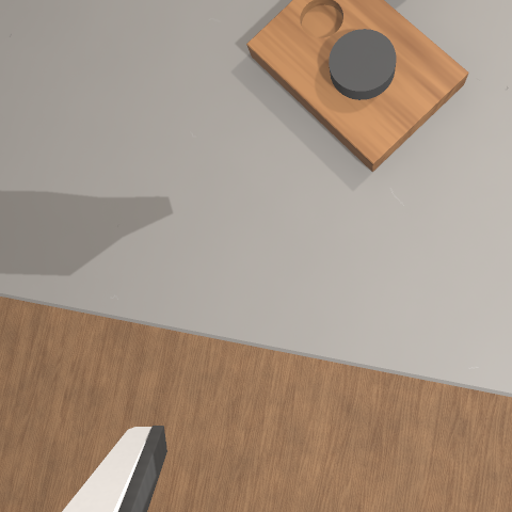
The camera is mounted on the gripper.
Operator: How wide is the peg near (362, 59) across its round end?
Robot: 1.4 in.
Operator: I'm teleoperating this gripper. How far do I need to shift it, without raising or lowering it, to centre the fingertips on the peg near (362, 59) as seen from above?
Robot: 6.4 in.
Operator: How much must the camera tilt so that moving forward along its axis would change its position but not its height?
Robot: 75°.
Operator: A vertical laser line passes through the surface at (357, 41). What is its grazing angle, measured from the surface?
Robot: 90°.
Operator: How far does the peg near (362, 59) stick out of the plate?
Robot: 0.4 in.
